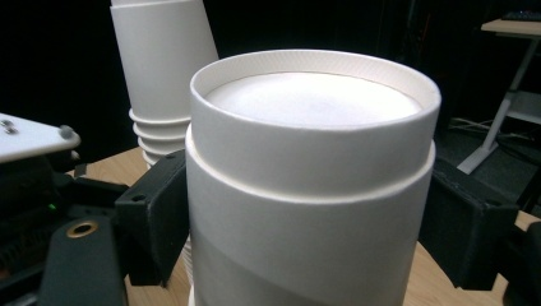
<question>I'd like the distance from the camera to the spot at (179,21).
A: 10 cm B: 5 cm C: 19 cm</question>
<answer>C</answer>
<question>hey which is further back, the spot at (383,106) or the spot at (142,101)
A: the spot at (142,101) B: the spot at (383,106)</question>
<answer>A</answer>
<question>Need to know the nearer one: the spot at (396,254) or the spot at (64,186).
A: the spot at (64,186) B: the spot at (396,254)</question>
<answer>B</answer>
<question>For the spot at (470,281) and the spot at (517,103), whose distance to the camera is larger?
A: the spot at (517,103) B: the spot at (470,281)</question>
<answer>A</answer>
